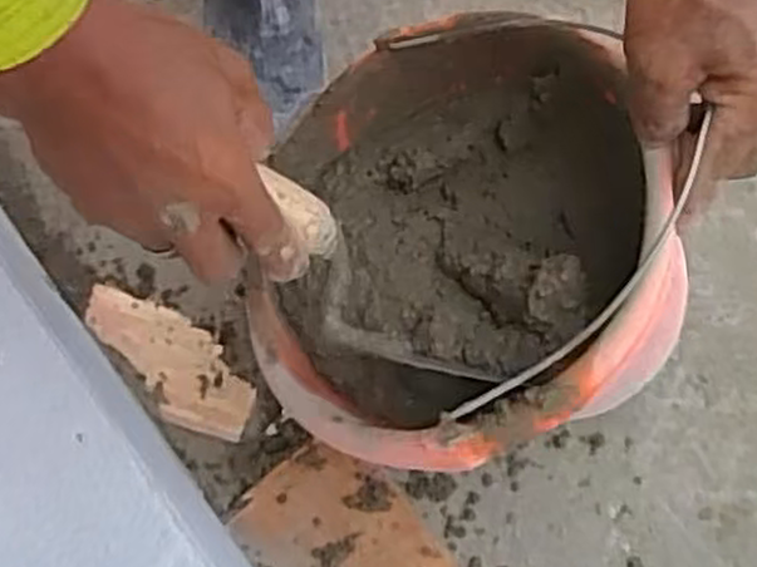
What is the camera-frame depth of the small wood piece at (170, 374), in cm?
60.9
